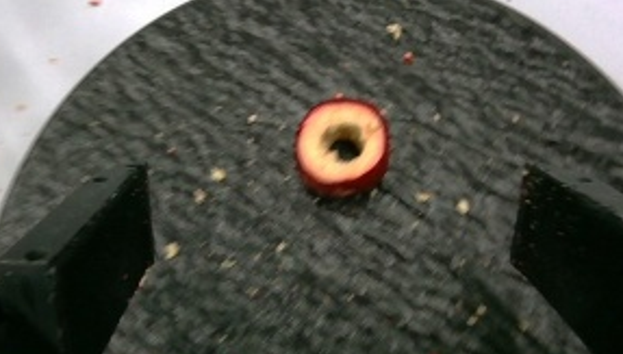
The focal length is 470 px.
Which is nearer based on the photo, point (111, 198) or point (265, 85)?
point (111, 198)

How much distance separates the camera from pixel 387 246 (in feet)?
0.481

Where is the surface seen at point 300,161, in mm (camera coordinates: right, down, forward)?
(-3, -5, 138)

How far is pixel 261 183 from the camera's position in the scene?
15.7cm

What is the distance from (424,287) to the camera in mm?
142

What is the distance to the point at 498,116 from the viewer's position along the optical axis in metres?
0.148

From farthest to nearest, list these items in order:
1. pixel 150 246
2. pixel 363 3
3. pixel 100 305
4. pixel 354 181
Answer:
1. pixel 363 3
2. pixel 354 181
3. pixel 150 246
4. pixel 100 305

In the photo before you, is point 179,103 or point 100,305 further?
point 179,103

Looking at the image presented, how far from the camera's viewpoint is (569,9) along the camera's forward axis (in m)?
0.172

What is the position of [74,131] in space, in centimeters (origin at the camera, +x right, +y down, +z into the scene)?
(-8.2, -1.6, 15.9)

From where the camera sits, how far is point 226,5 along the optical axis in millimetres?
164

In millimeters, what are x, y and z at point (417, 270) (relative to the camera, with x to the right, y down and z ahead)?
(31, 28, 144)

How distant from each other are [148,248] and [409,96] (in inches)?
3.76

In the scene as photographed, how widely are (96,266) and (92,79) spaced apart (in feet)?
0.355

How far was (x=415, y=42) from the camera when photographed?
6.13 inches

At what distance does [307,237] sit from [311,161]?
0.088 feet

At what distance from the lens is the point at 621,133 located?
13.6 centimetres

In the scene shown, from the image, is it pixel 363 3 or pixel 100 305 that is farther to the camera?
pixel 363 3

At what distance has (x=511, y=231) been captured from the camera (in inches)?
5.56

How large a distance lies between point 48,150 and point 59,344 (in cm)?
11.1

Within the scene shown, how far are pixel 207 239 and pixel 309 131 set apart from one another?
0.050m

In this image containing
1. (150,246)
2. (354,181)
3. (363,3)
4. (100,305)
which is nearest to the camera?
(100,305)
